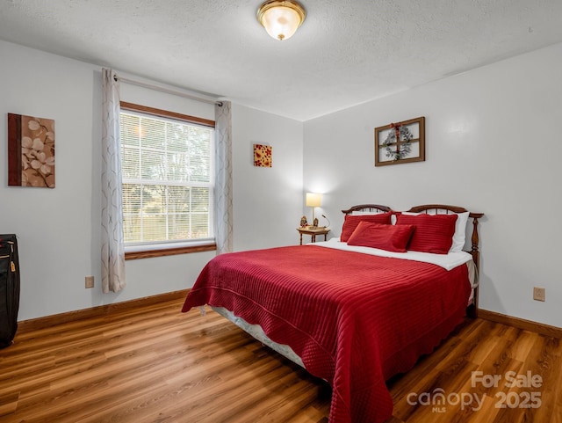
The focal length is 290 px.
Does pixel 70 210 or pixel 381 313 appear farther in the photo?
pixel 70 210

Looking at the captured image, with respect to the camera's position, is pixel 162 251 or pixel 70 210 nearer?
pixel 70 210

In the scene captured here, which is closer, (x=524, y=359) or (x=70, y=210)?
(x=524, y=359)

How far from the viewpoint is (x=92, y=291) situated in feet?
9.29

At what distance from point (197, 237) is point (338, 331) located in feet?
8.67

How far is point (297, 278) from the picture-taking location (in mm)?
1865

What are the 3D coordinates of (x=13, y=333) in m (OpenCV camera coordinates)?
(-2.12, 0.97, 2.27)

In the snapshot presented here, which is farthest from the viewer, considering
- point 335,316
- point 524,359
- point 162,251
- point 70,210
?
point 162,251

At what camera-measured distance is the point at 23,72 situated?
2488mm

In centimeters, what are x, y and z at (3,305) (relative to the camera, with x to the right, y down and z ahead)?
(-209, 71, 216)

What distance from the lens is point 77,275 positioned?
9.04 ft

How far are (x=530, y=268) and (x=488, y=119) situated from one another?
1421 mm

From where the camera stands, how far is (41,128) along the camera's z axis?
8.38ft

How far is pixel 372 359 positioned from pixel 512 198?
2.23m

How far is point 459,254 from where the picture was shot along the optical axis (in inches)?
104

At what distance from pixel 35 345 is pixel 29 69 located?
2.33m

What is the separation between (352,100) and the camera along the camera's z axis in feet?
12.4

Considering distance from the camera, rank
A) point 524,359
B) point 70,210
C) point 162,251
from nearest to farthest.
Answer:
point 524,359 < point 70,210 < point 162,251

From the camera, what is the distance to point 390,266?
221cm

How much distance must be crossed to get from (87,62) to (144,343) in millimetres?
2658

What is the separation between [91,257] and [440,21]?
3626 millimetres

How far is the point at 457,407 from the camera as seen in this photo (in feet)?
5.13

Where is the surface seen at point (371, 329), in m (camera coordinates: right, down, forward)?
(0.46, 0.60, 1.46)
